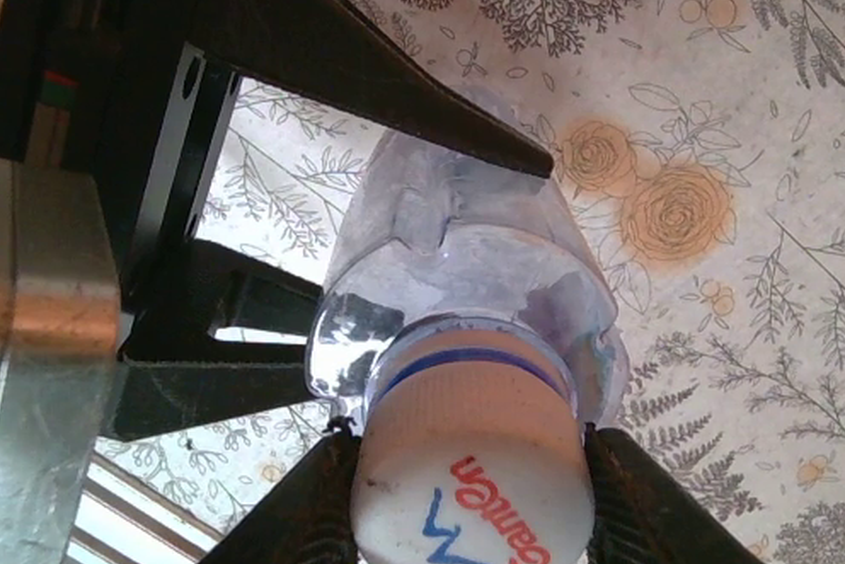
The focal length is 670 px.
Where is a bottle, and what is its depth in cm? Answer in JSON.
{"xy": [465, 341], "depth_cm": 9.6}
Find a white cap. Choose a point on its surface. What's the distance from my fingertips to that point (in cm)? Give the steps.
Where the fingertips would meet: at (473, 463), depth ≈ 9.6 cm
White cap: at (474, 491), depth ≈ 8.2 cm
Forward = object depth − fingertip depth = 8.2 − 9.6 = -1.4 cm
Right of the fingertips ≈ 0.0 cm
Down from the fingertips ≈ -0.1 cm
Distance = √(forward² + right² + down²) = √((-1.4)² + 0.0² + (-0.1)²) = 1.4 cm
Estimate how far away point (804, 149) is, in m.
0.255
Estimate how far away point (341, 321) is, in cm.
10.5
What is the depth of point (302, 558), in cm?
6.5
